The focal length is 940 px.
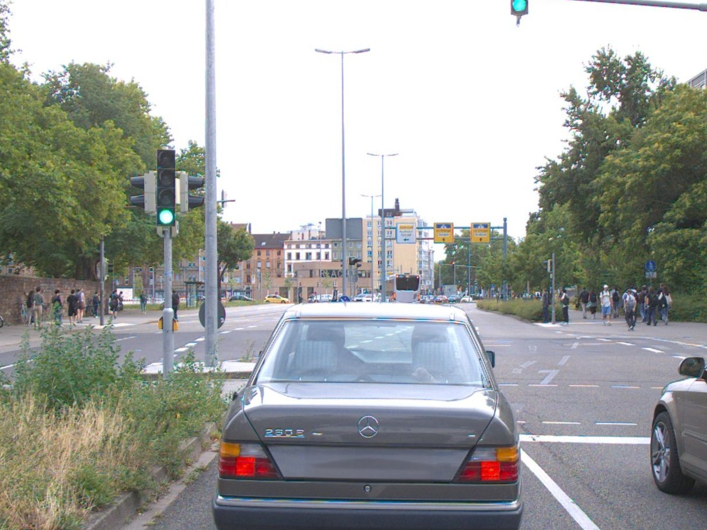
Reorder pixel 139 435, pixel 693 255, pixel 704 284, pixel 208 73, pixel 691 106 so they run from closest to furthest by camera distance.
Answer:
pixel 139 435, pixel 208 73, pixel 704 284, pixel 693 255, pixel 691 106

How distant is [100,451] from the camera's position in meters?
6.65

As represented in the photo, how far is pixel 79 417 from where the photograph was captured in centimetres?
736

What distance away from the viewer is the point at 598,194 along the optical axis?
65.2 meters

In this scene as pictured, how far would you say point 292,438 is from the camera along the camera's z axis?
4425 mm

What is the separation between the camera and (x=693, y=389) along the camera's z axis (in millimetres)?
7068

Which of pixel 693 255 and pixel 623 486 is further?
pixel 693 255

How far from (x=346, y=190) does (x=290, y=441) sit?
40049 mm

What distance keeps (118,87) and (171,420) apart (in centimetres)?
6589

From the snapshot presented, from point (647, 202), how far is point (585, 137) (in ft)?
44.8

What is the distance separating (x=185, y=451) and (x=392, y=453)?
12.5 feet

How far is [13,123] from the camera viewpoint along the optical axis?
39589 millimetres

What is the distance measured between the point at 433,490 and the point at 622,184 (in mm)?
51388

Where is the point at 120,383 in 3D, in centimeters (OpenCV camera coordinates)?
(-211, 103, 856)

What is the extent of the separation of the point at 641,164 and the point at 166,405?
44.8 meters

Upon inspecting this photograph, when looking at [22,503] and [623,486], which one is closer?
[22,503]

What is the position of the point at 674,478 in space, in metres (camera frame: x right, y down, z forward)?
(2.58, 1.64, 7.40)

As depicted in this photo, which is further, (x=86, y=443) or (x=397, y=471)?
(x=86, y=443)

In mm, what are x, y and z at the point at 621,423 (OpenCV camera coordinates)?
(3300, 1862, 11355)

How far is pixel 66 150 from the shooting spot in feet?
136

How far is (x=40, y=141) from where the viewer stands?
125 feet

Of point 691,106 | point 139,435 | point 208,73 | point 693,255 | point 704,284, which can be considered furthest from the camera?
point 691,106

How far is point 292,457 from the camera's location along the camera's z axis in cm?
446
